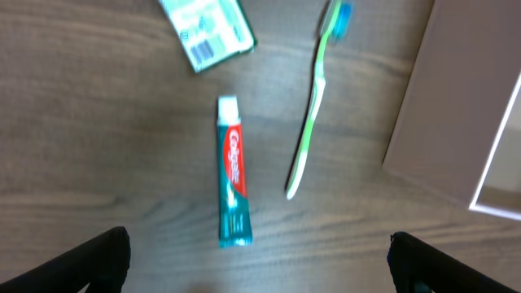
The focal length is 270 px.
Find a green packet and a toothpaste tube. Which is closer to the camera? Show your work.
Green packet: pixel (210, 24), depth ≈ 20.2 cm
Toothpaste tube: pixel (236, 235), depth ≈ 25.4 cm
Comparison: 20.2 < 25.4
Closer: green packet
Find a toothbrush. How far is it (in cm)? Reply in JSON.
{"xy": [335, 23], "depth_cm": 22.9}
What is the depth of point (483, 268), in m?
0.315
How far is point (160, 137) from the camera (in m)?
0.240
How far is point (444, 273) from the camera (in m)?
0.067
